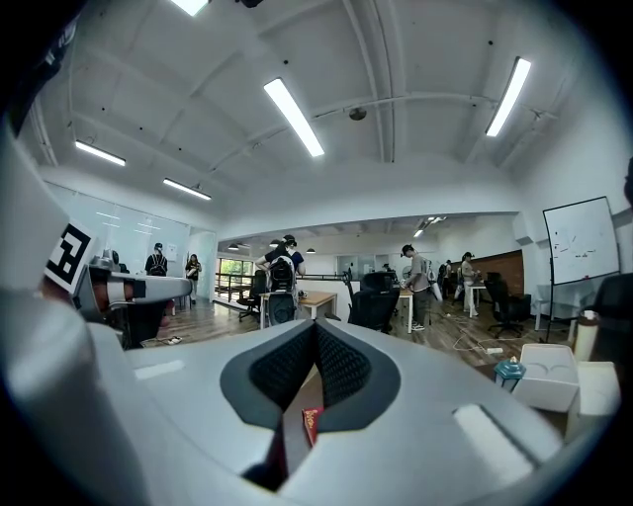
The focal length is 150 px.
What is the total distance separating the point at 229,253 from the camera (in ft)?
17.666

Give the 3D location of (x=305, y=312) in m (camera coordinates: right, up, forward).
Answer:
(-0.243, -1.284, 2.829)

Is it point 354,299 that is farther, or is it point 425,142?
point 425,142

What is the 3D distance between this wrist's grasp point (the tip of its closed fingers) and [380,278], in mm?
1152

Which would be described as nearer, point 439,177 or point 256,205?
point 439,177

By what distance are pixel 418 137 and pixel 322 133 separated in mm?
1779

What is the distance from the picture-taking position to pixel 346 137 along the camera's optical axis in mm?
2400

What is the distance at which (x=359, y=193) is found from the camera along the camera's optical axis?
287.9 centimetres

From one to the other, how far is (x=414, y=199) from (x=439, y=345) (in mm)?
2482

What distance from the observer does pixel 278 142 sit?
102.12 inches

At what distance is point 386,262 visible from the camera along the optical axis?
4.835 m

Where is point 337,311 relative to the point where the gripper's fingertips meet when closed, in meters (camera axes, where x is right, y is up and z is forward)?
(0.389, -1.132, 2.542)

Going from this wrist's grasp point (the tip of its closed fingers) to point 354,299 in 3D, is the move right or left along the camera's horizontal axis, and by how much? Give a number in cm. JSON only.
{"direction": "right", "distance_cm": 31.1}

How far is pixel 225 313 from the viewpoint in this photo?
318.5 cm

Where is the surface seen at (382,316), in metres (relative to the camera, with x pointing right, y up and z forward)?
(0.570, -0.601, 1.184)

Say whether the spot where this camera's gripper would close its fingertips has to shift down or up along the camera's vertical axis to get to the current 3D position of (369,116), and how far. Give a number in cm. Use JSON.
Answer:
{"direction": "up", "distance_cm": 219.6}

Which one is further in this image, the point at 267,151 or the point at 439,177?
the point at 267,151

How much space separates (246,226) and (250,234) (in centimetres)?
31.5

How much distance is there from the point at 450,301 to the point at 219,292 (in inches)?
314.83

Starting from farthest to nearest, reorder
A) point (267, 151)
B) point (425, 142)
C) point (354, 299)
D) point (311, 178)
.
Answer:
point (311, 178) → point (267, 151) → point (425, 142) → point (354, 299)

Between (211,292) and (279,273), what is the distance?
4.054m

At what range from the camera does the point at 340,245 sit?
17.701 ft

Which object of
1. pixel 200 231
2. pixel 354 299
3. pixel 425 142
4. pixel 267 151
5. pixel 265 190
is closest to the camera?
pixel 354 299

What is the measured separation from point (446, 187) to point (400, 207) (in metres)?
1.040

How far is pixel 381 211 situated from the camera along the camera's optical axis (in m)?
2.658

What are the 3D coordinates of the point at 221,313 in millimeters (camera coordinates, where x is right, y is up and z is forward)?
(-2378, -1618, 3145)

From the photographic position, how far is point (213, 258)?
434.4 centimetres
